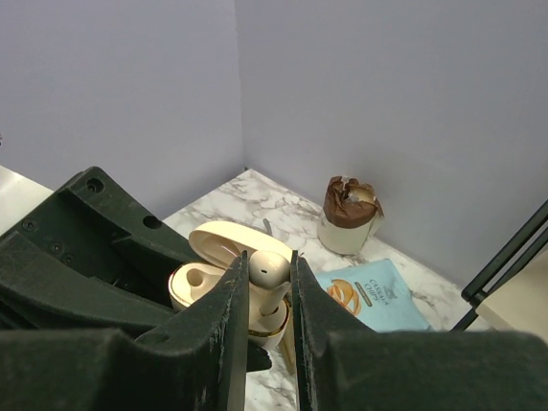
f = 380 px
pixel 536,105 depth estimate (mm): 527
measured depth of pixel 52,135 (mm): 647
range pixel 102,34 to pixel 157,71 (mm): 124
larger camera distance pixel 205,93 or pixel 474,191: pixel 205,93
less depth (pixel 102,34 vs pixel 37,188): pixel 37,188
pixel 157,71 depth value (mm): 746
